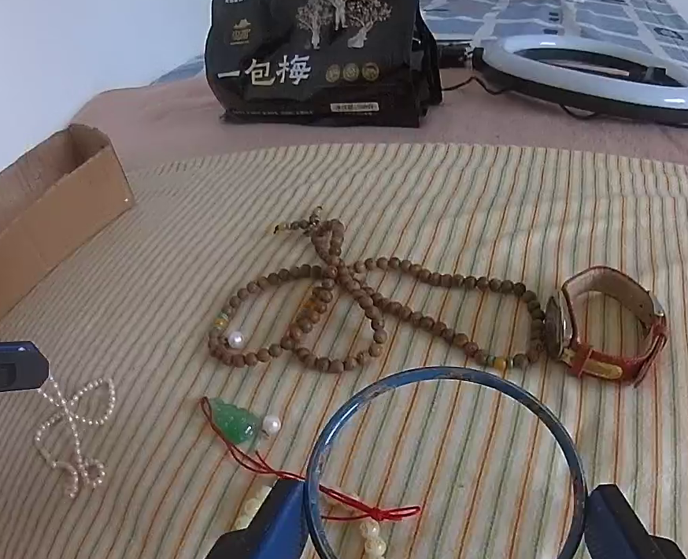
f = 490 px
Is the distance from the camera to the spot at <382, 1> smaller than the distance from the camera to the spot at <164, 291>? Answer: no
Camera-to-spot at <604, 92> range? No need to be exact. Answer: Close to 0.36 m.
Distance from the spot at <382, 1> to the spot at <120, 389>? No need to be exact. Answer: 0.36 m
Tell me the distance from the viewpoint to the spot at <415, 423>. No need to be exact. Answer: 0.20 m from the camera.
Please tell me the depth of the spot at <120, 389> as seen from the camera. No need to be exact. Answer: It's about 0.25 m away.
How distant is the spot at <538, 425> from the spot at <604, 92>? No need to be exact. Answer: Around 0.32 m.
The spot at <164, 291> from the spot at <92, 275>, distance? No need to be exact. Answer: Approximately 0.09 m.
